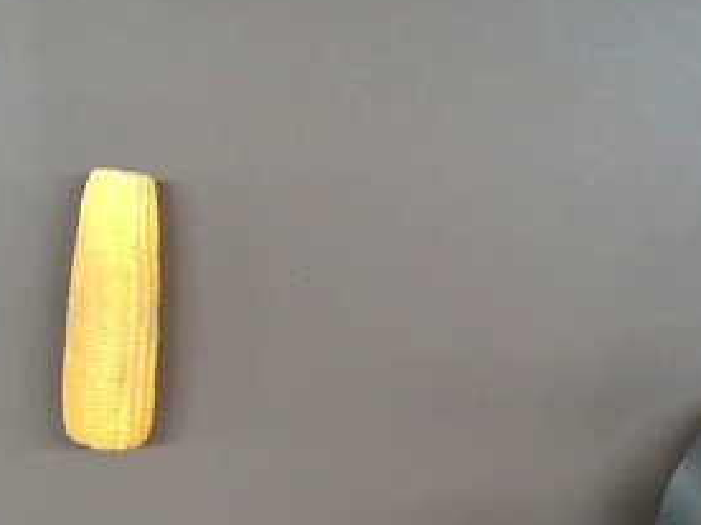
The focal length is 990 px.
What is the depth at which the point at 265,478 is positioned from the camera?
0.579 meters

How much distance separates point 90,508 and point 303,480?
0.129m

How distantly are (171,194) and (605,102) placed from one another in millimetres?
254

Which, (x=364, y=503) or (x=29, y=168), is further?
(x=364, y=503)

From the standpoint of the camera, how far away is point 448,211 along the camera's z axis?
0.581m

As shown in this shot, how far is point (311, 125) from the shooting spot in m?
0.568

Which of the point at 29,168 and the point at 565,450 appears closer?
the point at 29,168

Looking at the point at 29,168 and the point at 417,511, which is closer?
the point at 29,168

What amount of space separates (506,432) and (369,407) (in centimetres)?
8.6

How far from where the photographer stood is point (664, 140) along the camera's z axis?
595 millimetres

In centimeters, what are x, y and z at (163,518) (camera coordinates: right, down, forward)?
(-11.2, 15.4, 57.3)

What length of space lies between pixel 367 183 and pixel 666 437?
0.799 feet

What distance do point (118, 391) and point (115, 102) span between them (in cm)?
16.0

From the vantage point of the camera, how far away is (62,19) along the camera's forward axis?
1.790 ft

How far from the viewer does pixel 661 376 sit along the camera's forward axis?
606mm

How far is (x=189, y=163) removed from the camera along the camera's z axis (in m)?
0.560

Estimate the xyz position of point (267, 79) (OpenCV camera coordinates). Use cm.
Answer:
(-4.6, -10.0, 56.2)

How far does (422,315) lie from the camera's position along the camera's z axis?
58.4 centimetres

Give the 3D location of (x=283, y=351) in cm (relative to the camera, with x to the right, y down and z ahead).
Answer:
(-4.0, 5.3, 57.5)

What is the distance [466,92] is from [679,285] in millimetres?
173

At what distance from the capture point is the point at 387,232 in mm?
577
